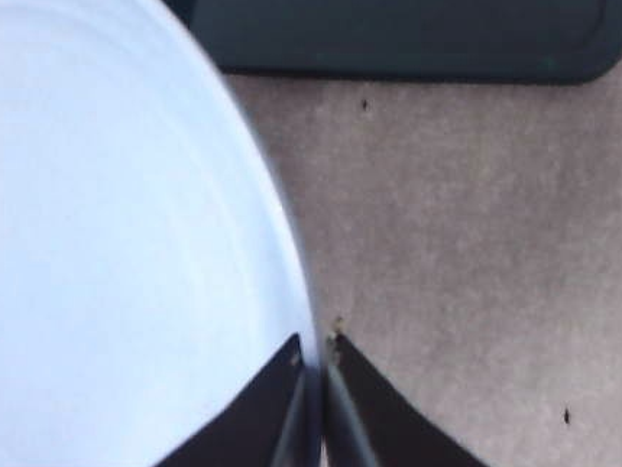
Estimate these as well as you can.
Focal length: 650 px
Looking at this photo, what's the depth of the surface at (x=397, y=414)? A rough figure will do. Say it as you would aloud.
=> Ten centimetres.
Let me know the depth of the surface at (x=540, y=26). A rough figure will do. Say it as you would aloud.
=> Twenty-nine centimetres.
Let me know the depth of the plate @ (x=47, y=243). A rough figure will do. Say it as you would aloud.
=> Seventeen centimetres.
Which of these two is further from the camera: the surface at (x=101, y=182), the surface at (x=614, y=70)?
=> The surface at (x=614, y=70).
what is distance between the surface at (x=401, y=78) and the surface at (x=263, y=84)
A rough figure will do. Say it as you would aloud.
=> Seven centimetres.
